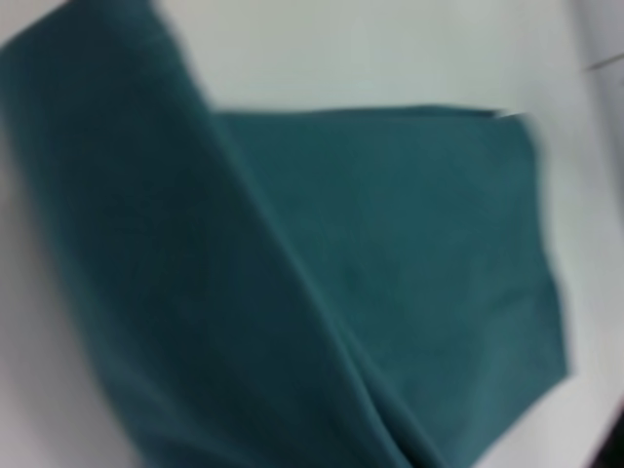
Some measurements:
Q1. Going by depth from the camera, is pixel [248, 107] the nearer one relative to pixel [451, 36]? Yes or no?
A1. yes

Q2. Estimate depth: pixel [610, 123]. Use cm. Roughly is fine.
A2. The depth of pixel [610, 123] is 80 cm.

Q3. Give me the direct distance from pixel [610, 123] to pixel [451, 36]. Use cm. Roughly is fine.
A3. The distance separating pixel [610, 123] and pixel [451, 36] is roughly 42 cm.

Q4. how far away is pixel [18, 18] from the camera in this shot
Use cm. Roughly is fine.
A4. Pixel [18, 18] has a depth from the camera of 22 cm.

